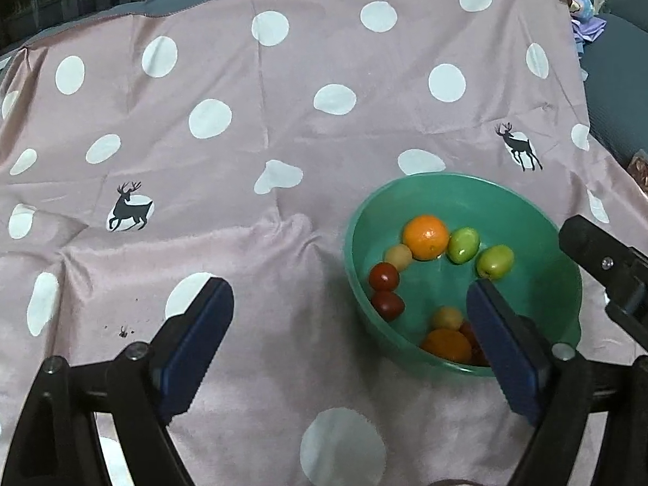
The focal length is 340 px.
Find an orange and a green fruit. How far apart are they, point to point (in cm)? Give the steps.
Orange: pixel (426, 236), depth ~ 31.5 cm
Green fruit: pixel (462, 248), depth ~ 31.9 cm
Gap in the image plane ~ 4.1 cm
Depth gap = 31.9 - 31.5 = 0.4 cm
Straight-line distance = sqrt(gap in the image plane**2 + depth gap**2) = sqrt(4.1**2 + 0.4**2) = 4.1 cm
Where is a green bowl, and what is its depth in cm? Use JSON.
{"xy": [541, 288], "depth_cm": 27.6}
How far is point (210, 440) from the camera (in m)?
0.182
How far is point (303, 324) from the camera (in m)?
0.258
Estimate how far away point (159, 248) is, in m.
0.286
